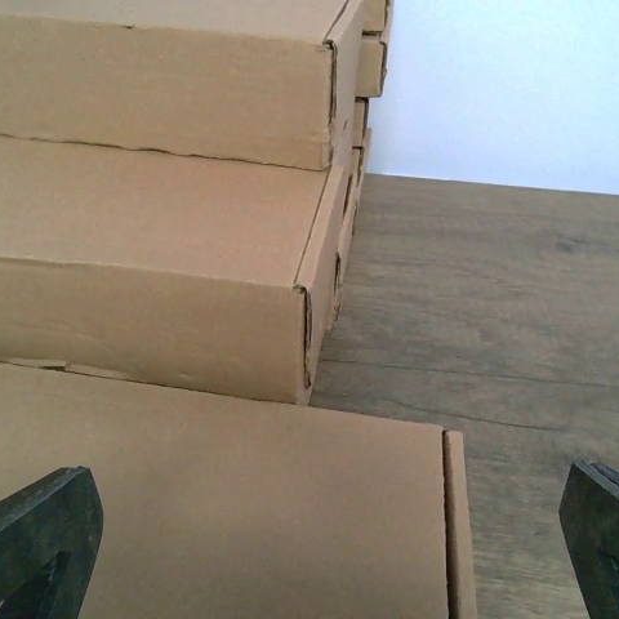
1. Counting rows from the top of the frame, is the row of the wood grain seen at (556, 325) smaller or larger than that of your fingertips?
Smaller.
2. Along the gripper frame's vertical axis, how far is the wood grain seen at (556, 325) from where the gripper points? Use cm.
Down by 6.4 cm.
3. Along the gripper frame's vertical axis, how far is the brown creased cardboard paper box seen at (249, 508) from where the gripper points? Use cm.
Down by 4.3 cm.
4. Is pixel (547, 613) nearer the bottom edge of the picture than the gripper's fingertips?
Yes.
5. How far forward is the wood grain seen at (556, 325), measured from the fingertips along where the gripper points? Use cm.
20.5 cm.
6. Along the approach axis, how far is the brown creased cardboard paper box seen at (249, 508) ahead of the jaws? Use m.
0.039 m.
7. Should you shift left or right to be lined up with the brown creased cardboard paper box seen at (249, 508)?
Left.
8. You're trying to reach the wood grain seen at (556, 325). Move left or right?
Right.
